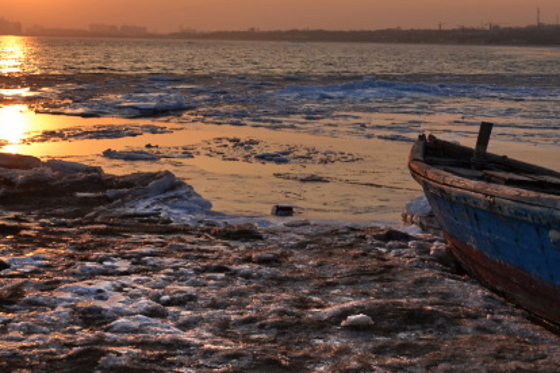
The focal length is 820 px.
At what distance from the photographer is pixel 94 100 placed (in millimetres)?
36746

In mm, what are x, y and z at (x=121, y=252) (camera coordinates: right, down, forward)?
(-1758, 703, 9398)

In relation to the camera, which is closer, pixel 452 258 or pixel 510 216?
pixel 510 216

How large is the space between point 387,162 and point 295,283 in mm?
9388

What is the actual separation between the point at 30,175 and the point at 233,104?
20.8m

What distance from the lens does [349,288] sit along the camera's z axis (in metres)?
7.99

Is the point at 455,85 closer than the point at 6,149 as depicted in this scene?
No

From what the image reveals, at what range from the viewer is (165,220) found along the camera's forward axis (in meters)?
11.2

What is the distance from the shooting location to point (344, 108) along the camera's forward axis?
31816 millimetres

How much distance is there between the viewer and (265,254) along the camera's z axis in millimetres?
9271

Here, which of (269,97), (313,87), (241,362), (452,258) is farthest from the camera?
(313,87)

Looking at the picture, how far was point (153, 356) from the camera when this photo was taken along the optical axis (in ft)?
20.4

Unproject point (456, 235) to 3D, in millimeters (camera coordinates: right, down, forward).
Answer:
(1814, 493, 8406)

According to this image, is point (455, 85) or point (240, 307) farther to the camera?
point (455, 85)

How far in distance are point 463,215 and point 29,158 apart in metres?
9.19

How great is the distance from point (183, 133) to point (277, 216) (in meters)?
12.2

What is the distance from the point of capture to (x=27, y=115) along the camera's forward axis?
2994 cm

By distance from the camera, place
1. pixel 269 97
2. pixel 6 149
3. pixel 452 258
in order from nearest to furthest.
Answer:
1. pixel 452 258
2. pixel 6 149
3. pixel 269 97

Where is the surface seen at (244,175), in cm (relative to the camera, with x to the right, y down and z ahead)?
(-66, -24, 1555)

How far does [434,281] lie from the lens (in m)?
8.36

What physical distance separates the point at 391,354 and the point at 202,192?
778cm

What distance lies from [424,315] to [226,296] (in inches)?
70.9

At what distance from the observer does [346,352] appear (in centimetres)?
633
